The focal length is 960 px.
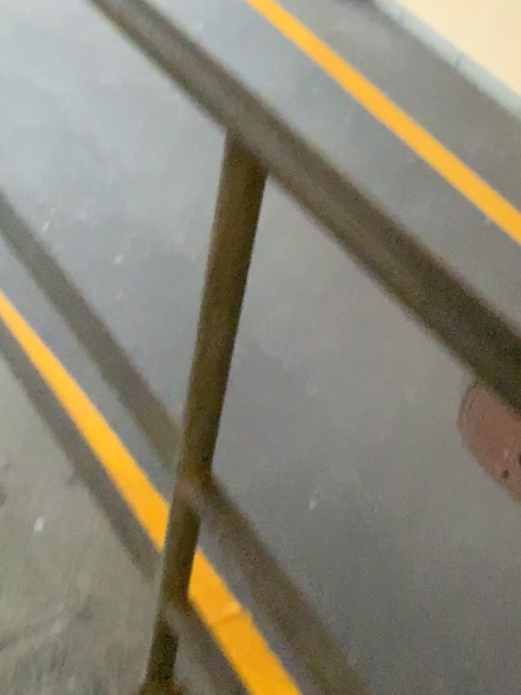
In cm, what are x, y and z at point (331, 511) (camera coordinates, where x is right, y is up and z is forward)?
(23, -53, 305)

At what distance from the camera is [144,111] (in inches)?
195

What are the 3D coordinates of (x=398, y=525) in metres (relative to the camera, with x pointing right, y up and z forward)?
(0.44, -0.57, 3.02)

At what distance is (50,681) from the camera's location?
4.61 feet

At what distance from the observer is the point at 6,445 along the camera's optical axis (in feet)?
5.73

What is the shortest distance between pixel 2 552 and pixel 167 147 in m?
3.31

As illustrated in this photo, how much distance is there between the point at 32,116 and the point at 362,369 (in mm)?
2264

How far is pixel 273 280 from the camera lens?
4083 millimetres

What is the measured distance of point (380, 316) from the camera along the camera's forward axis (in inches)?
152

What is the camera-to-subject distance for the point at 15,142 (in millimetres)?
4457

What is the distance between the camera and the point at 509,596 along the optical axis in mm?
2858

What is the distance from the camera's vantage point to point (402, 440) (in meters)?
3.30

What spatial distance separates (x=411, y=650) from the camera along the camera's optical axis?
2.65m

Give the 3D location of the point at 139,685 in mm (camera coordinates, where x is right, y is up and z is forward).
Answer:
(-182, -512, 1423)

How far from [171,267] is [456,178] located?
286cm

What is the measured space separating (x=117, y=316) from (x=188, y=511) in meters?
2.36
